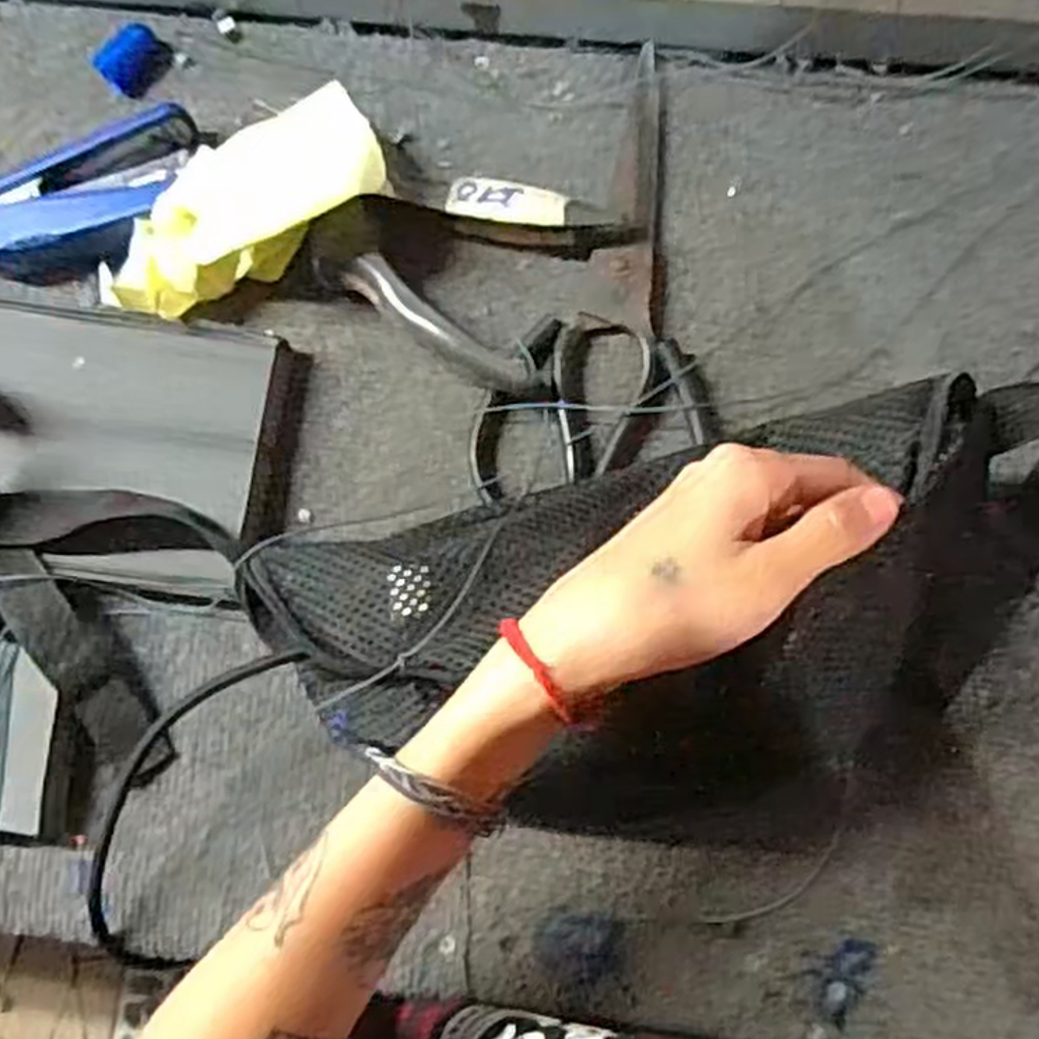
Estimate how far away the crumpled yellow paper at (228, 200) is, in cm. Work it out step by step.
Edge pixels: (109, 306), (365, 115)
True span ~ 13.2 cm
Span in pixels = sqrt((365 - 109)**2 + (306 - 115)**2) = 319 px
Focal length ~ 1000 px
Depth = focal length * true span / span in pixels = 1000 * 13.2 / 319 = 41.4 cm
